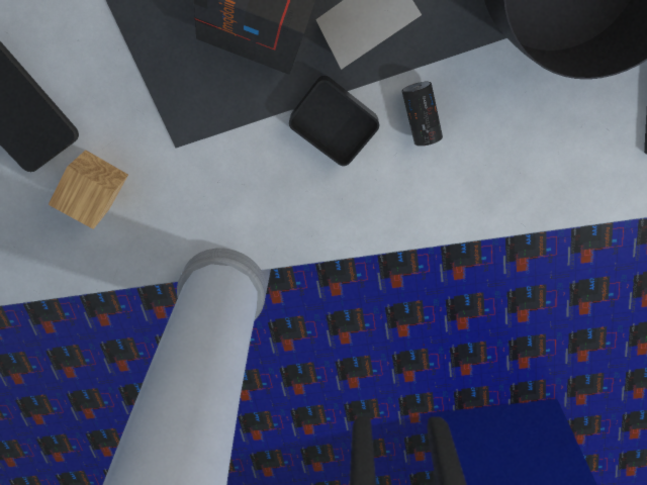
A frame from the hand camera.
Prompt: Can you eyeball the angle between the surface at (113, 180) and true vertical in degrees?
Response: ~0°

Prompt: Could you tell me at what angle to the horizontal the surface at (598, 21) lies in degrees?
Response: ~0°

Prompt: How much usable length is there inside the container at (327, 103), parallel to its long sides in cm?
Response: ~6 centimeters

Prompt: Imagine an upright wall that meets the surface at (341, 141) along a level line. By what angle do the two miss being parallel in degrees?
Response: ~90°

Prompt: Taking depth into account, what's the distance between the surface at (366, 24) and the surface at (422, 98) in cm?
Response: ~8 centimeters

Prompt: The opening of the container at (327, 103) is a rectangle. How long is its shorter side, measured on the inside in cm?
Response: ~5 centimeters

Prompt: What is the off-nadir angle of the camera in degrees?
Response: ~28°

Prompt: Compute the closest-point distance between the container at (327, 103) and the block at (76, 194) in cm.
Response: ~17 centimeters

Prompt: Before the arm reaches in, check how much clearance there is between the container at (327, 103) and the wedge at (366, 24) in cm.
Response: ~2 centimeters

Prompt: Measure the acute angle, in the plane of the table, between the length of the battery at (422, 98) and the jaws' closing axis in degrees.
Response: ~73°

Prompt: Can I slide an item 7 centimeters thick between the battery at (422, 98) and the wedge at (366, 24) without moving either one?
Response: no

